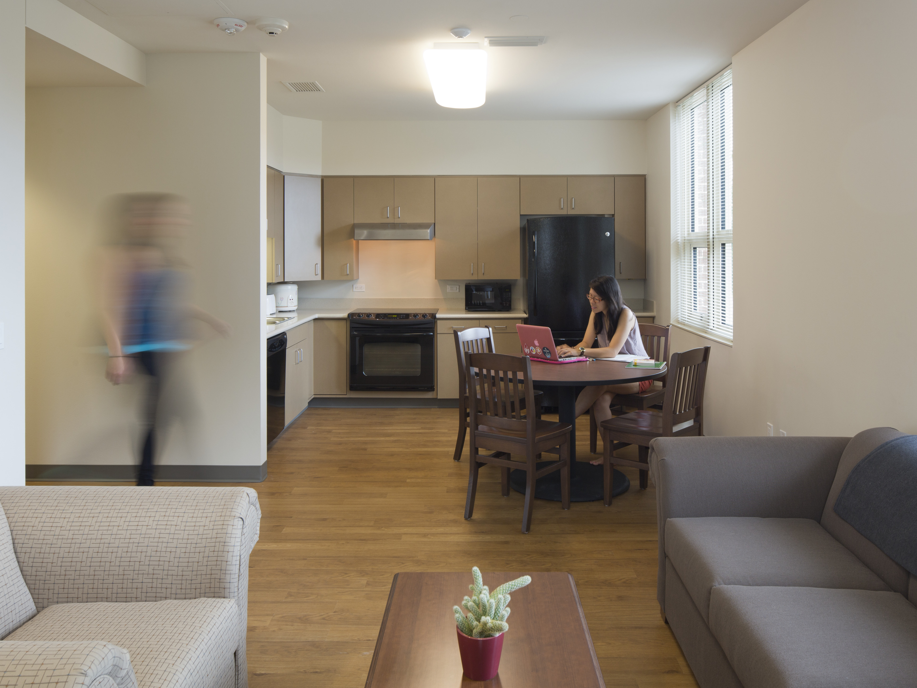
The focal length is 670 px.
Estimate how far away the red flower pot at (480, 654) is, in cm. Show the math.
Edges: (458, 628), (495, 677)
Physical span ≈ 13.3 cm
Span in pixels = √((495 − 458)² + (677 − 628)²) = 61 px
Depth = focal length × physical span / span in pixels = 670 × 13.3 / 61 = 146.1 cm
